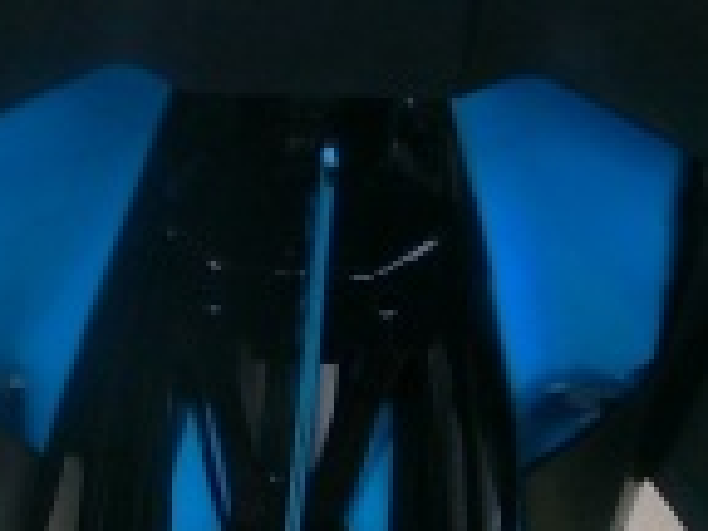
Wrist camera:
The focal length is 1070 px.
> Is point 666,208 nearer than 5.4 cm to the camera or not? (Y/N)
N
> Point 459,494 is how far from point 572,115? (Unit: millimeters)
31 mm
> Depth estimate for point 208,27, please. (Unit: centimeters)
6.3 cm
